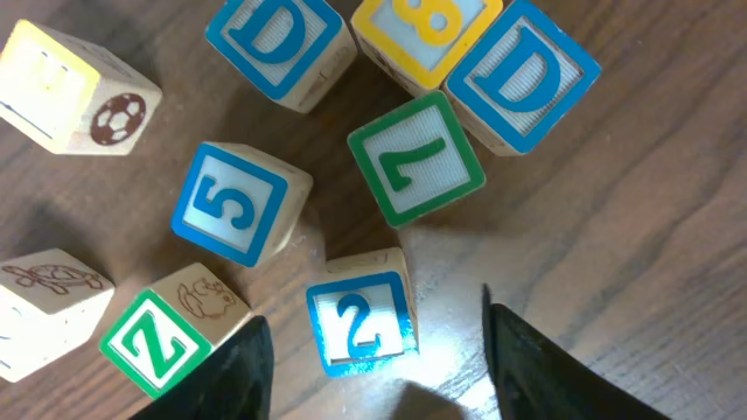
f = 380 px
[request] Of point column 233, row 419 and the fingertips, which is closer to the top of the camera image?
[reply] the fingertips
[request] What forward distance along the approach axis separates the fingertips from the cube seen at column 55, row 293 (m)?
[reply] 0.037
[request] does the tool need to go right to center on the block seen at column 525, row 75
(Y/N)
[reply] Y
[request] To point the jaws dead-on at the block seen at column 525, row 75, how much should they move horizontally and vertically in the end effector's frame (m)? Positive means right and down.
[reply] (0.042, -0.061)
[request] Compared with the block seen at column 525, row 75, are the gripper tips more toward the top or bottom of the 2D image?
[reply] bottom
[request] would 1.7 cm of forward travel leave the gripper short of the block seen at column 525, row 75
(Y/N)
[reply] Y
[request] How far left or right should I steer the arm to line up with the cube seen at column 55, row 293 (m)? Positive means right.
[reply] -0.112
